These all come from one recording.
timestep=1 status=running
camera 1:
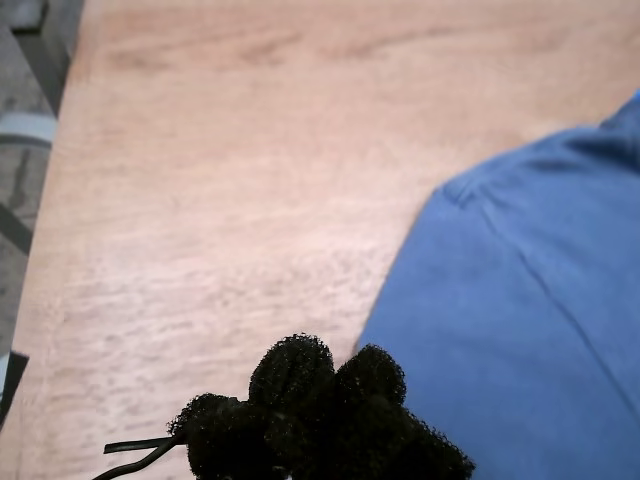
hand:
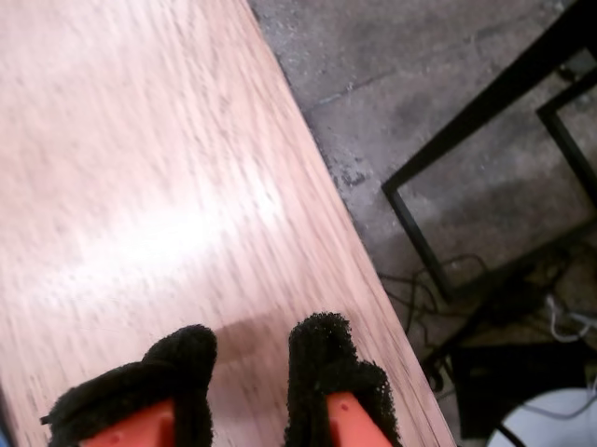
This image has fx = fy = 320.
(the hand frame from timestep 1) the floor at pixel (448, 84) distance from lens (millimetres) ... 513
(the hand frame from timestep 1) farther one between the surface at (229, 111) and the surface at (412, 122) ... surface at (412, 122)
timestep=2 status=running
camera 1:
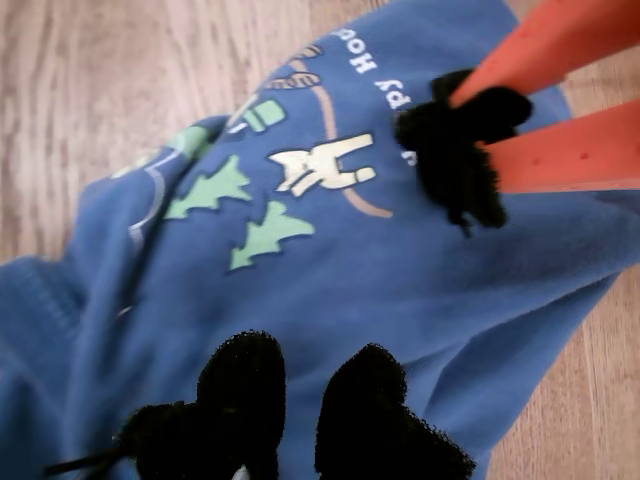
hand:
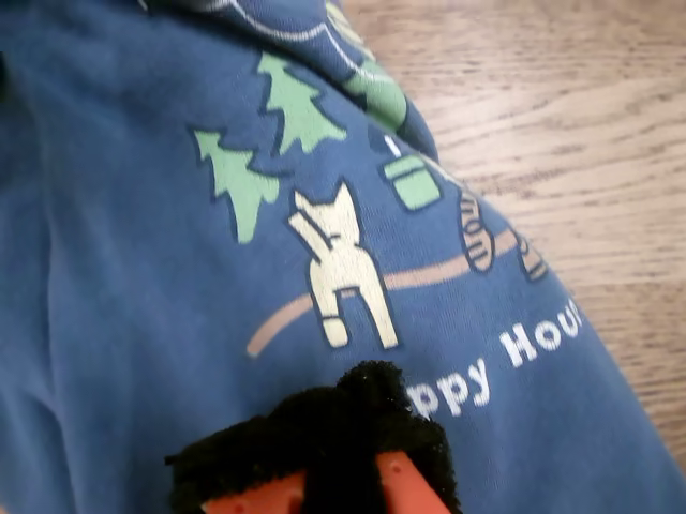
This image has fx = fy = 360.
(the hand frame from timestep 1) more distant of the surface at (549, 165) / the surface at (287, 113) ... surface at (549, 165)
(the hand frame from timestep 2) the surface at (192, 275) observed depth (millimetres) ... 107
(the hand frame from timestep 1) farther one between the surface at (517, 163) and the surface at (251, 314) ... surface at (517, 163)
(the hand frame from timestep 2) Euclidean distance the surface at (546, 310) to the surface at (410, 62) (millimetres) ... 96
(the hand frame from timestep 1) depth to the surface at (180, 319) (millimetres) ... 82
